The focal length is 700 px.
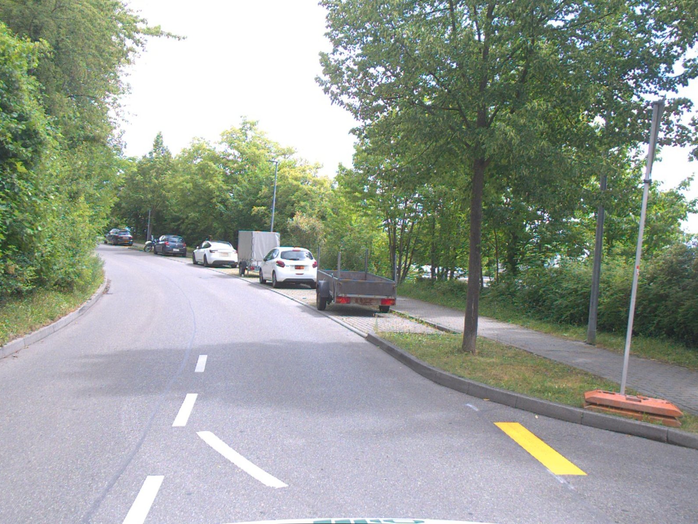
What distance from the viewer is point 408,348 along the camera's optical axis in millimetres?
10902

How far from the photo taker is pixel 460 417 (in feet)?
22.4

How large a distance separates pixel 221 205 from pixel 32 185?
3741cm

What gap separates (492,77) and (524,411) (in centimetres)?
431

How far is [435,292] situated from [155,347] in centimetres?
1296

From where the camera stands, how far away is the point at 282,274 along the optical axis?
84.9 ft

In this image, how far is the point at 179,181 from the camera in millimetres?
52832

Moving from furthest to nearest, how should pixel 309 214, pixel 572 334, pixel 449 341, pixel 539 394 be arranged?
pixel 309 214 > pixel 572 334 > pixel 449 341 > pixel 539 394

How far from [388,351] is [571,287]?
5896mm

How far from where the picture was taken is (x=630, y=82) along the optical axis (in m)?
9.78

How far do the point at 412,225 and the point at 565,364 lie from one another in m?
19.9

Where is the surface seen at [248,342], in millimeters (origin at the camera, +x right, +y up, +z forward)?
(-1733, -1321, 12153)

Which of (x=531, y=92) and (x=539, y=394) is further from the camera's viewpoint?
(x=531, y=92)

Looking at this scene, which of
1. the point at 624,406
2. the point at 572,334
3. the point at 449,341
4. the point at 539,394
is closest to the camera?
the point at 624,406

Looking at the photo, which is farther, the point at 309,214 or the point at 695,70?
the point at 309,214

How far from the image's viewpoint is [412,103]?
1018cm

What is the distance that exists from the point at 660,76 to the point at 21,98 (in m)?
10.0

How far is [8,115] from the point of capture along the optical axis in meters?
11.4

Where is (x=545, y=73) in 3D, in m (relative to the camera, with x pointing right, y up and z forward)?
(2.52, 2.31, 9.09)

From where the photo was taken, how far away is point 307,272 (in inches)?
1026

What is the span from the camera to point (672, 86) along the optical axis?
1004 centimetres

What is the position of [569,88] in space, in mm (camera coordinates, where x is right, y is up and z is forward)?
(2785, 2084, 8949)

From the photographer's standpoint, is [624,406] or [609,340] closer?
[624,406]
